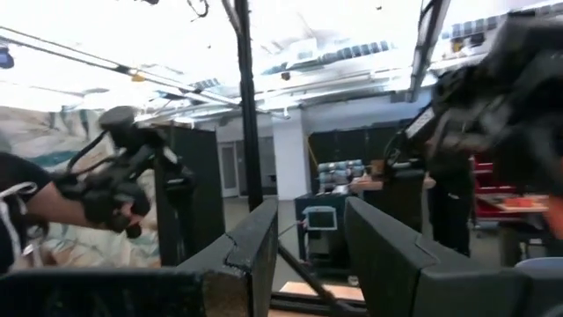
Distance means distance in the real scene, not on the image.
Straight-line distance, the spot at (x=365, y=60) to the spot at (x=287, y=172): 2.31m.
In this image, the depth of the spot at (x=361, y=226) is roughly 0.09m.
Of the spot at (x=365, y=60) and the spot at (x=335, y=232), the camera is closer to the spot at (x=335, y=232).
